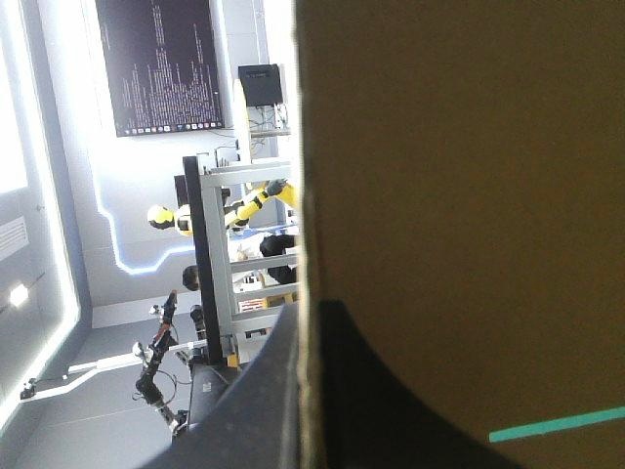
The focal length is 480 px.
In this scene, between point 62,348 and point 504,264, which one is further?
point 62,348

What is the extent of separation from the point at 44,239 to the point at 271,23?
297.6 cm

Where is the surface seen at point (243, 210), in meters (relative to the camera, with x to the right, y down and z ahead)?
(-0.403, 0.000, 2.988)

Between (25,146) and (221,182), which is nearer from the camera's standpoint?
(221,182)

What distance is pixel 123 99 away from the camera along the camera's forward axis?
4.826 metres

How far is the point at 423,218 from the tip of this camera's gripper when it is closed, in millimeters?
48

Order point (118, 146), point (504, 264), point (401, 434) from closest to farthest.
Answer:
point (401, 434)
point (504, 264)
point (118, 146)

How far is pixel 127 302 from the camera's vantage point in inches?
202.83

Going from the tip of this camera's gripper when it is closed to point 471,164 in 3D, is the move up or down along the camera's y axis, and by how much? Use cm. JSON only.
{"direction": "up", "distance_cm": 4.5}

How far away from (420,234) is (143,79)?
5.144 m

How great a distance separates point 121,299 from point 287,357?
18.216 ft

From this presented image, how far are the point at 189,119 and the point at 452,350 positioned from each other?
16.729 ft

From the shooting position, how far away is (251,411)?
2.86 inches

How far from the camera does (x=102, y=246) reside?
5.042 m

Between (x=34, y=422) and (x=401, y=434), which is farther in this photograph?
(x=34, y=422)

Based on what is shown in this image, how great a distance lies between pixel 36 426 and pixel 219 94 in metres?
3.301

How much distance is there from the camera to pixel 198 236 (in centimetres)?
163.9

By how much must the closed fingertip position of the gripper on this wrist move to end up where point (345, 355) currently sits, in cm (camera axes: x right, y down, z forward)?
(0.5, -0.5, -3.1)

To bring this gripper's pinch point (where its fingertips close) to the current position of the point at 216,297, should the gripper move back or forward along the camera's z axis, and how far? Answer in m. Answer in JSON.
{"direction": "forward", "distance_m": 1.587}

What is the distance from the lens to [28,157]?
170.19 inches

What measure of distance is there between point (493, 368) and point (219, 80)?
5.107 metres

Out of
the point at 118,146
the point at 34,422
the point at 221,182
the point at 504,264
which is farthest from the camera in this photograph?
the point at 118,146

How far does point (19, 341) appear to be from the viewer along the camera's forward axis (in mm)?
3914

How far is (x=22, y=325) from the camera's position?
397.8cm

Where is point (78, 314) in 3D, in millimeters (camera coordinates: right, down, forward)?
(-2263, 1021, 4795)

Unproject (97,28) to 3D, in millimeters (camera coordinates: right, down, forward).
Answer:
(-2017, -1736, 4655)

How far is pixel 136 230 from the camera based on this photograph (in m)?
5.083
